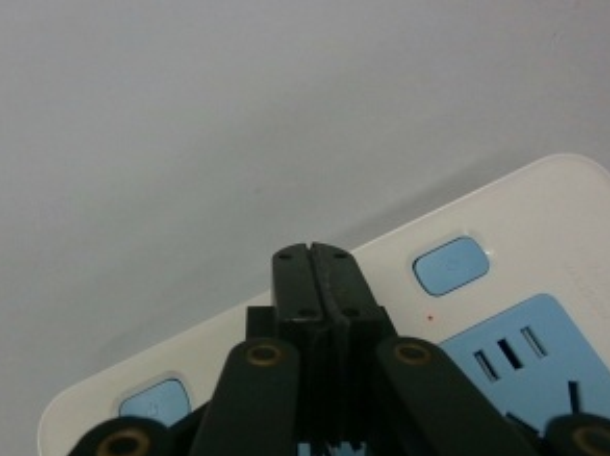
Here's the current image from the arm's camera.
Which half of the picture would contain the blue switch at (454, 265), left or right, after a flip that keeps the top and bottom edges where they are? left
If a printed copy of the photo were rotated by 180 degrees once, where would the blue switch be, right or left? left
